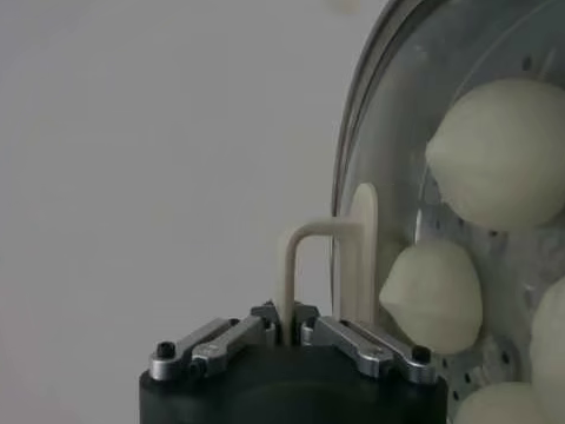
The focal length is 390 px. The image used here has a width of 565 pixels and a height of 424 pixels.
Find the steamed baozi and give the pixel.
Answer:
[506, 148]

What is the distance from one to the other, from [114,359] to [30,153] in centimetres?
28.6

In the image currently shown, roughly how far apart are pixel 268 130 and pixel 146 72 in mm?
176

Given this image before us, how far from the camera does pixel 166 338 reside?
49.4cm

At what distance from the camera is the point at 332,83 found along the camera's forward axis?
1.705ft

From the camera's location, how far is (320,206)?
52.1 cm

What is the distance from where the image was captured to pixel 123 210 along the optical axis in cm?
49.5

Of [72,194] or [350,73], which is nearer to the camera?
[72,194]

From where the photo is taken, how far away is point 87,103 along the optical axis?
49.2 centimetres

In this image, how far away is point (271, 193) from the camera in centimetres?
51.6

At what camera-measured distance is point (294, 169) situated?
513 mm

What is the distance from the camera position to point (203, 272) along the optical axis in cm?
50.7

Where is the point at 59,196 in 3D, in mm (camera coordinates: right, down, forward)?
(-288, -20, 486)

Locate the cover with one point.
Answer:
(360, 250)

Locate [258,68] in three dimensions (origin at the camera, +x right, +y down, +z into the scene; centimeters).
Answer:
(-3.2, -18.8, 51.0)

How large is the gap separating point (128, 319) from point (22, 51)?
1.223 ft

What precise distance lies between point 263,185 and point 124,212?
0.184 m
